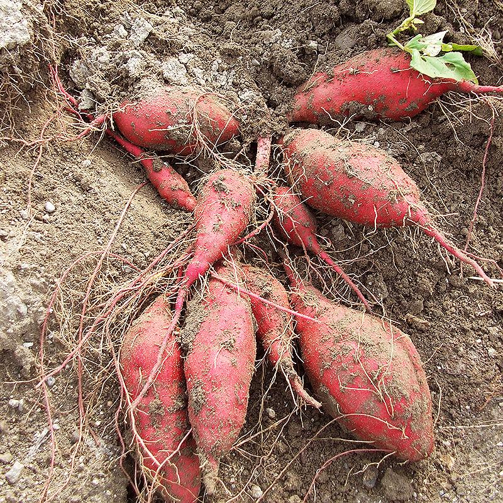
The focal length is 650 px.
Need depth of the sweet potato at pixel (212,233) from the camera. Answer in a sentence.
From the viewpoint of this photo, the sweet potato at pixel (212,233) is 51.6cm away.

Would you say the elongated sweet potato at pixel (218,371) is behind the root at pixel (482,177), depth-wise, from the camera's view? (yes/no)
no

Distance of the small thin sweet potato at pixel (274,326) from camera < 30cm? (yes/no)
no

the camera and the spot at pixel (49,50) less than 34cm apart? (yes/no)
no

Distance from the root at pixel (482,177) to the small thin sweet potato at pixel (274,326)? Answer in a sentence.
The estimated distance from the root at pixel (482,177) to the small thin sweet potato at pixel (274,326) is 21.6cm.

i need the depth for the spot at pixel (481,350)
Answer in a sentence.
The spot at pixel (481,350) lies at roughly 52.7cm from the camera.

